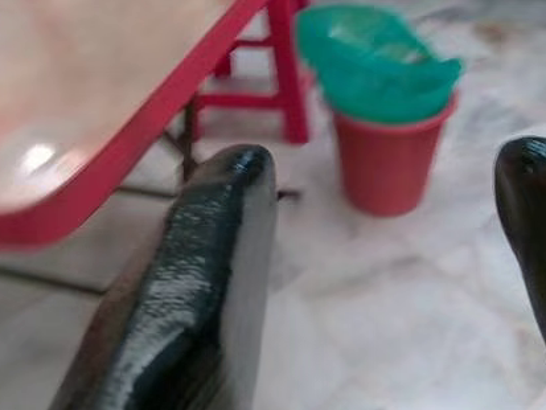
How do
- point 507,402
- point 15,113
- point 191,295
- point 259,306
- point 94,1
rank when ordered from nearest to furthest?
point 191,295
point 259,306
point 15,113
point 94,1
point 507,402

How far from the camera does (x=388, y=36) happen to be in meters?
0.989

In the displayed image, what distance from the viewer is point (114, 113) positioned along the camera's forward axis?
20.5 cm

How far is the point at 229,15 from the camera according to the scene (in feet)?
0.865

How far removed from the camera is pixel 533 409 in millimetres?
786

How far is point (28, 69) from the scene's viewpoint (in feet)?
0.769

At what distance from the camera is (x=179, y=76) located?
22.9 cm

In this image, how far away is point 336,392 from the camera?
2.781 feet

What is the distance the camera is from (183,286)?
2.32 inches

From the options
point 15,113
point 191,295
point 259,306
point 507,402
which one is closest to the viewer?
point 191,295

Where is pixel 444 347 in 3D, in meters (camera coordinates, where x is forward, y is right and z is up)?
(0.874, 0.287, -0.238)

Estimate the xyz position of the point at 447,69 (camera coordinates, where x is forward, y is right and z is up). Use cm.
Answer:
(87.0, 29.2, 22.7)

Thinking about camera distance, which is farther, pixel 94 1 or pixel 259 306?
pixel 94 1

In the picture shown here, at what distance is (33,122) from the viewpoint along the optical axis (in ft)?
0.671

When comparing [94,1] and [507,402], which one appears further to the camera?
[507,402]

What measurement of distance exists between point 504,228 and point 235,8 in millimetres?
210

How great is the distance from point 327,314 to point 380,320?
0.093 m

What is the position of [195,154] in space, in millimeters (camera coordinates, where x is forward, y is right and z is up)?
(718, -100, 67)

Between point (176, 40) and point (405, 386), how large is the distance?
740mm

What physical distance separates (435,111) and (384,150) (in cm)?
11.1

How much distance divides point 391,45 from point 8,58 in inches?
33.35

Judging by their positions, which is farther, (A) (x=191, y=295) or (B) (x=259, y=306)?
(B) (x=259, y=306)

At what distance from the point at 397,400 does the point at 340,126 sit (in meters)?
0.476
